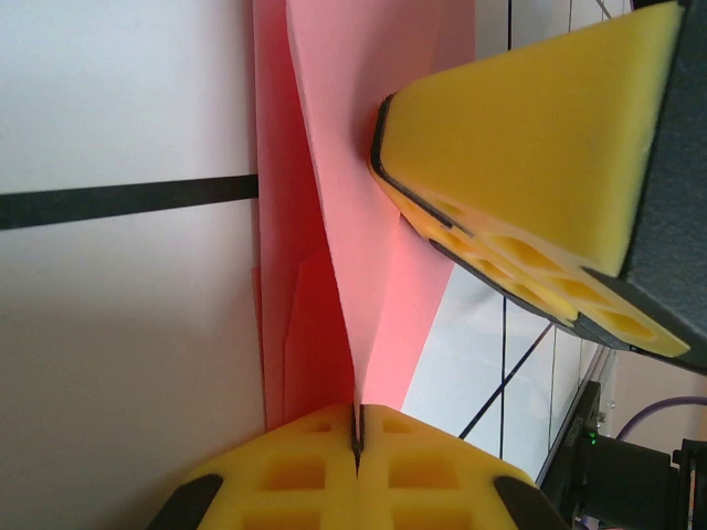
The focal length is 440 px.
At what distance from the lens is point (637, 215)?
5.5 centimetres

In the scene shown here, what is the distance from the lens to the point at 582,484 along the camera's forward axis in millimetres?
321

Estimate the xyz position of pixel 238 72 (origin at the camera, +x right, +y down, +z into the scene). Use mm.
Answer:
(-19, -32, 71)

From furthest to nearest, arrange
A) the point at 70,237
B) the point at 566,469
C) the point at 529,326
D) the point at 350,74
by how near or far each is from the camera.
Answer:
the point at 566,469
the point at 529,326
the point at 350,74
the point at 70,237

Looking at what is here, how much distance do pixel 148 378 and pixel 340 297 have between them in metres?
0.037

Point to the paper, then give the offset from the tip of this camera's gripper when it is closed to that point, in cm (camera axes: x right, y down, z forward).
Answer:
[343, 144], offset (-0.3, -5.6, -1.7)

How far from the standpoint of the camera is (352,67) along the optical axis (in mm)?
76

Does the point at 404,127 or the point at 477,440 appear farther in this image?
the point at 477,440

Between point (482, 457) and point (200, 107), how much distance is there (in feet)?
0.230

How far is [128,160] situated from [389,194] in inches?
1.87

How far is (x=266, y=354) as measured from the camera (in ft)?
0.266

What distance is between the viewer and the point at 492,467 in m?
0.066

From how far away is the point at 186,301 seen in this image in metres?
0.067

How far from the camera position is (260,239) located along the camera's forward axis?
0.078 m

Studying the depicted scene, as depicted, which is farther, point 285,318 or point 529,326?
point 529,326

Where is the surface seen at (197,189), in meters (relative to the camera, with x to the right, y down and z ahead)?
(-0.024, -0.012, 0.067)

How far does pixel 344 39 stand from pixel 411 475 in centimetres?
7.5

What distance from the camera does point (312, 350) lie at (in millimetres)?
88
